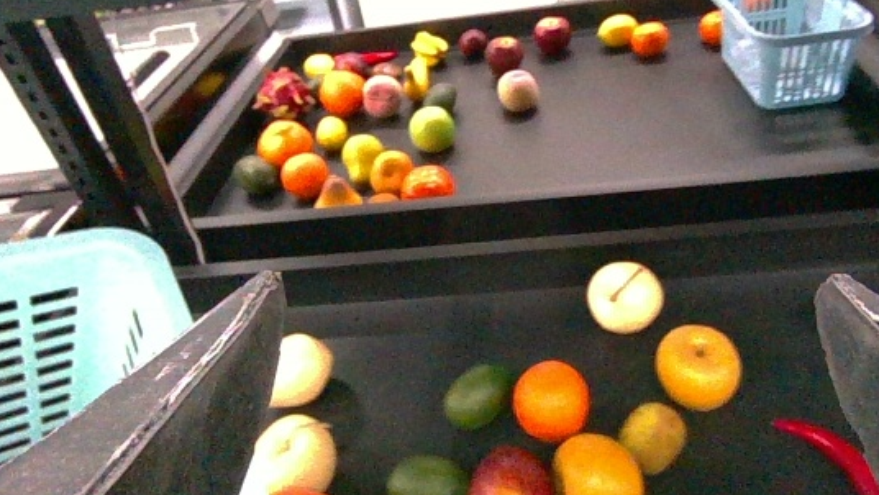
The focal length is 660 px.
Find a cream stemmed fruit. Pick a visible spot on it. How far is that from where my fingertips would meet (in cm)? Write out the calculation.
Where the fingertips would meet: pixel (543, 298), depth ≈ 10.0 cm
Cream stemmed fruit: pixel (625, 297), depth ≈ 81.2 cm
Forward = object depth − fingertip depth = 81.2 − 10.0 = 71.2 cm
Right of the fingertips ≈ 15.7 cm
Down from the fingertips ≈ 15.9 cm
Straight-line distance = √(forward² + right² + down²) = √(71.2² + 15.7² + 15.9²) = 74.6 cm
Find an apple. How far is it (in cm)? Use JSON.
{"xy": [512, 492], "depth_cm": 60.3}
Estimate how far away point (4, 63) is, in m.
0.732
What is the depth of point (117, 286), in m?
0.416
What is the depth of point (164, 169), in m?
0.902
